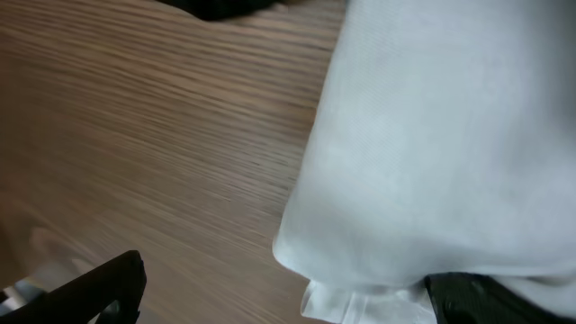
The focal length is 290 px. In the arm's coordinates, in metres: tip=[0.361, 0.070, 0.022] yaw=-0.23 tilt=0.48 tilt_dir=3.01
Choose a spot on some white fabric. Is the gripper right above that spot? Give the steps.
White fabric: at (435, 193)
Going straight down, the gripper lands at: (311, 228)
Error right in the image ≈ 0.037 m
Error up in the image ≈ 0.026 m
Image right, in the arm's axes = (cos(yaw), sin(yaw)) = (cos(-0.23), sin(-0.23)) = (0.974, -0.228)
Image up, in the arm's axes = (-sin(yaw), cos(yaw)) = (0.228, 0.974)
Move = error right × image right + error up × image up = 0.037 × (0.974, -0.228) + 0.026 × (0.228, 0.974) = (0.042, 0.017) m
New position = tip + move = (0.361, 0.070) + (0.042, 0.017) = (0.403, 0.087) m
Length of the move = √(0.042² + 0.017²) = 0.045 m
Lined up (within 0.02 m)? 0.045 ≥ 0.02, so no
